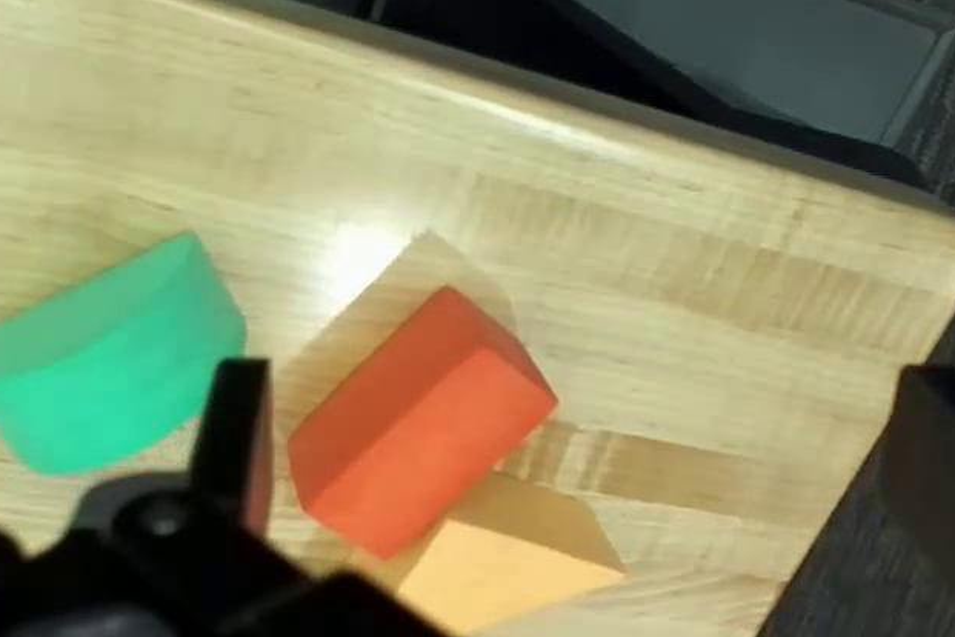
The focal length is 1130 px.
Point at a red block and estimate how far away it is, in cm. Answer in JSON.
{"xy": [423, 422], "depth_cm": 33.4}
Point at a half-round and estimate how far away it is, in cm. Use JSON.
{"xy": [99, 357], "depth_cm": 30.2}
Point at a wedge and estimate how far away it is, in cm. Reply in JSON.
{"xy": [505, 565], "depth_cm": 36.1}
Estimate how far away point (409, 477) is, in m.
0.339
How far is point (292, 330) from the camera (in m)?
0.354
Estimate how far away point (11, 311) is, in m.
0.332
